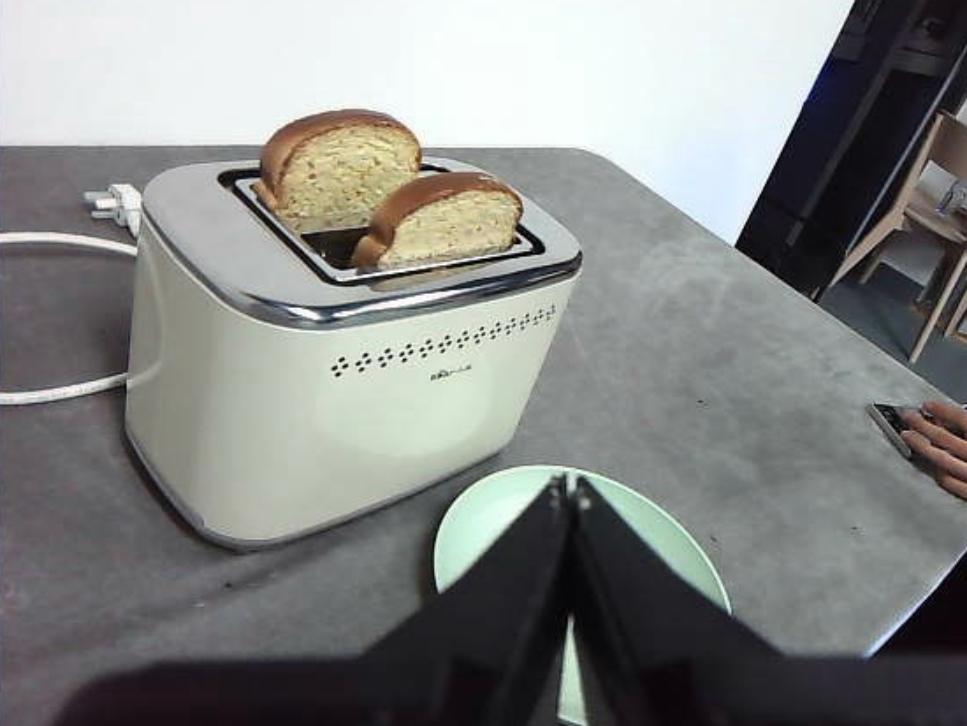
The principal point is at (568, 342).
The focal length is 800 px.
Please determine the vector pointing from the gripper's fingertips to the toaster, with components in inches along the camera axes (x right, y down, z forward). (-5.1, -0.1, 10.3)
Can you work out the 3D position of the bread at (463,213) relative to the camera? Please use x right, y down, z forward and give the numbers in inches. (-2.3, -2.8, 17.3)
